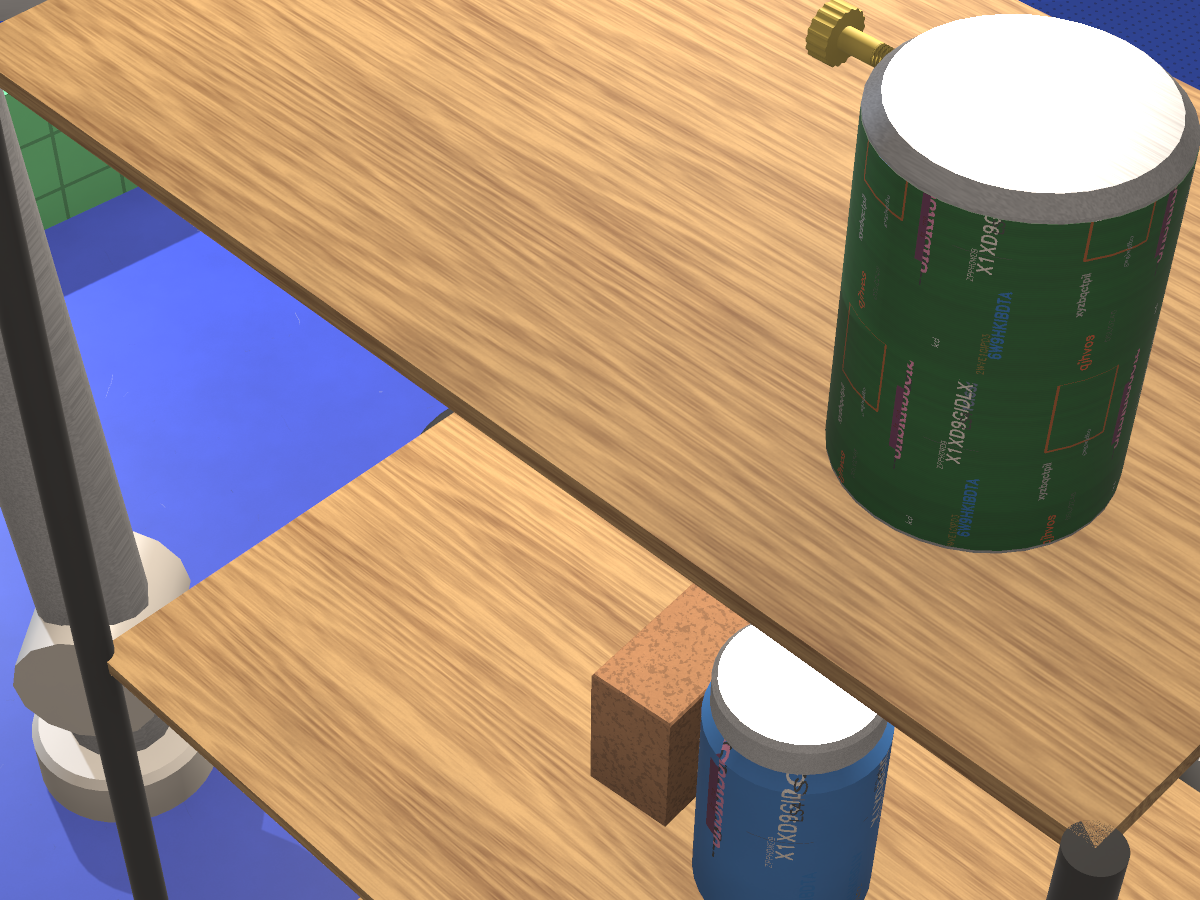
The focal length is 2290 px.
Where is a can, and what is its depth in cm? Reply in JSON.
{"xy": [1003, 277], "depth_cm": 48.9}
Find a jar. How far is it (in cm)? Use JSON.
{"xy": [785, 780], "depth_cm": 74.6}
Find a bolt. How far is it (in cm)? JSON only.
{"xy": [842, 36], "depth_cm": 68.8}
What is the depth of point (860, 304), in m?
0.524
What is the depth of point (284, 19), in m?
0.713
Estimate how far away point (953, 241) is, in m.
0.488
